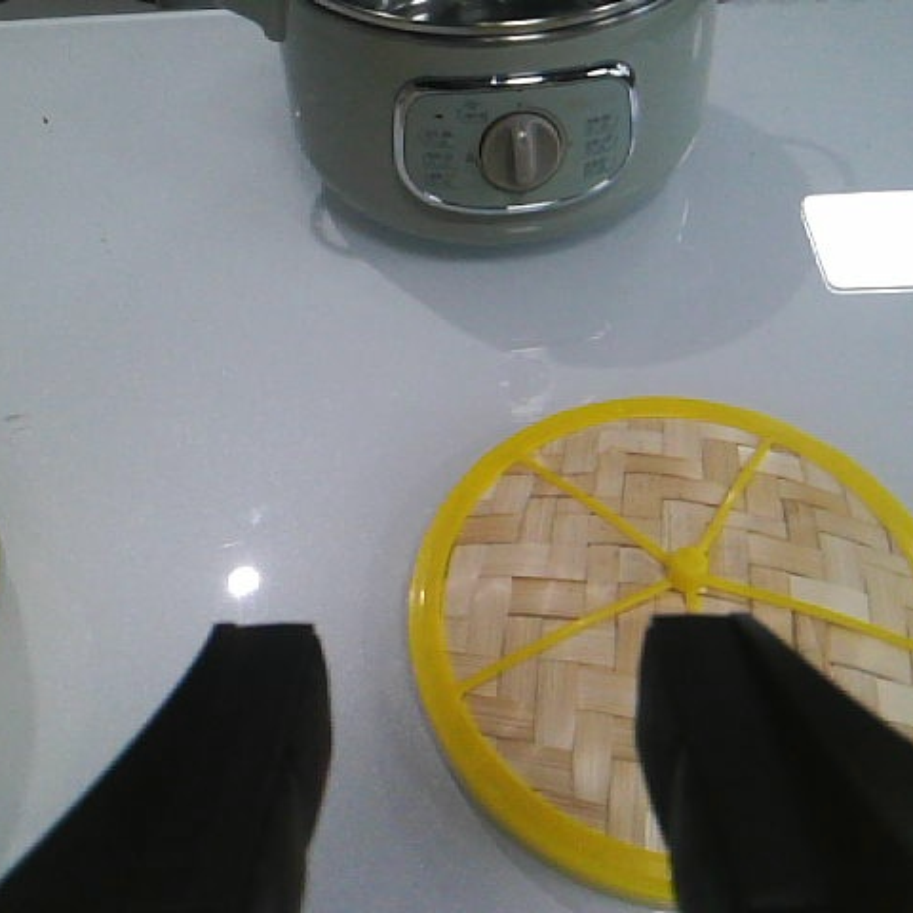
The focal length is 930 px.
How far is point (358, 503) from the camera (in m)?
0.440
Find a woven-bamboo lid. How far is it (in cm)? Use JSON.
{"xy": [624, 512], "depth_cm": 39.0}
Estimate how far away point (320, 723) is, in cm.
10.1
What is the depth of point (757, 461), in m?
0.412
